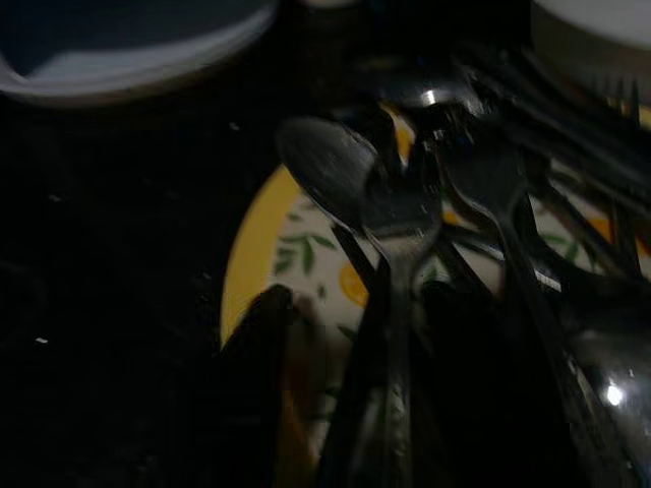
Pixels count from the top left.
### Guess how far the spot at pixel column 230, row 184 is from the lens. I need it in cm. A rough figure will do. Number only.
18

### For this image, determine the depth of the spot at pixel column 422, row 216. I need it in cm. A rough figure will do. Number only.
12

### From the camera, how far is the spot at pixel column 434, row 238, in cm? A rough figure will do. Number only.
12

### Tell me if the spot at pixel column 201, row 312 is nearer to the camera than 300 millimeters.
yes

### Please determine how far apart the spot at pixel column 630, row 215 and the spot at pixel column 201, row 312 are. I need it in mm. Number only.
145

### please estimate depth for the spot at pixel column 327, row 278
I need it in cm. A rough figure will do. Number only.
13

